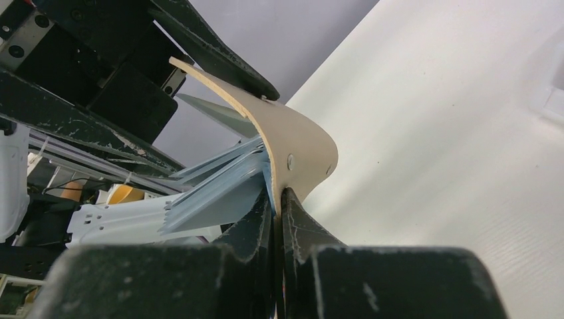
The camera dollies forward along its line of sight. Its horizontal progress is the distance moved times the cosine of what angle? 38 deg
